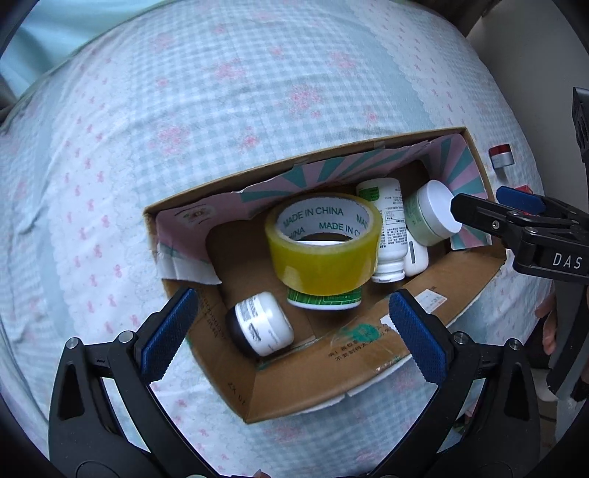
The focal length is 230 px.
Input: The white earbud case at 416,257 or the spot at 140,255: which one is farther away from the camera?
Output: the white earbud case at 416,257
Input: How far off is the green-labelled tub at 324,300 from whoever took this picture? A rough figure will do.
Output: 18cm
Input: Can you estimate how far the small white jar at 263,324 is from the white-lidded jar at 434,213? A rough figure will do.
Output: 20cm
